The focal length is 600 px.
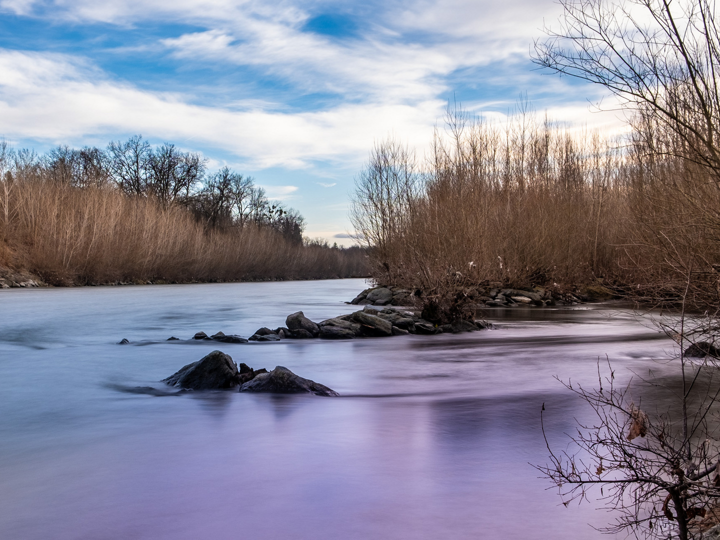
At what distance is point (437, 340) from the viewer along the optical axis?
43.2ft

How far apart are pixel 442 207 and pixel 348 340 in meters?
7.13

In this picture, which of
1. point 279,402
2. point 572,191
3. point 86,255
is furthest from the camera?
point 86,255

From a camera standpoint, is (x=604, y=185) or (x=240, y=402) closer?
(x=240, y=402)

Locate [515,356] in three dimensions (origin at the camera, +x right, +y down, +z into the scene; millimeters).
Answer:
(2811, 1566, 10864)

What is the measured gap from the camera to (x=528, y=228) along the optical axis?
922 inches

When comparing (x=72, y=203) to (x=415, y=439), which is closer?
(x=415, y=439)

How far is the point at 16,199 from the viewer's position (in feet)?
125

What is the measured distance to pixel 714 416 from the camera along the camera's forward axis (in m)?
6.02

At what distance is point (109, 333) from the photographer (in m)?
14.6

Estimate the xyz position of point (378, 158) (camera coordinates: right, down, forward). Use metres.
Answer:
(0.86, -5.22, 28.13)

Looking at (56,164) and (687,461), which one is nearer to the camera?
(687,461)

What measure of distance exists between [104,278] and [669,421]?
4044 cm

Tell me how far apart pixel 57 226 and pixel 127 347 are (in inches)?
1148

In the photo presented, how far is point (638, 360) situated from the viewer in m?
10.2

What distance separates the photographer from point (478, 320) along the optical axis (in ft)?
50.6

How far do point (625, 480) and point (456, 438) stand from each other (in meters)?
2.90

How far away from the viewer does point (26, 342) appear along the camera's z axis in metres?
12.9

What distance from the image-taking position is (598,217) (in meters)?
26.4

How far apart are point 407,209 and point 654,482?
2193 centimetres

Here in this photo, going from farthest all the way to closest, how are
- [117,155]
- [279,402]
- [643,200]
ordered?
[117,155] → [643,200] → [279,402]

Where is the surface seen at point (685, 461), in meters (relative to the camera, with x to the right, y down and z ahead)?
(1.66, 0.98, 3.09)

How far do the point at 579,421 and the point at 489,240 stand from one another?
15.7 metres
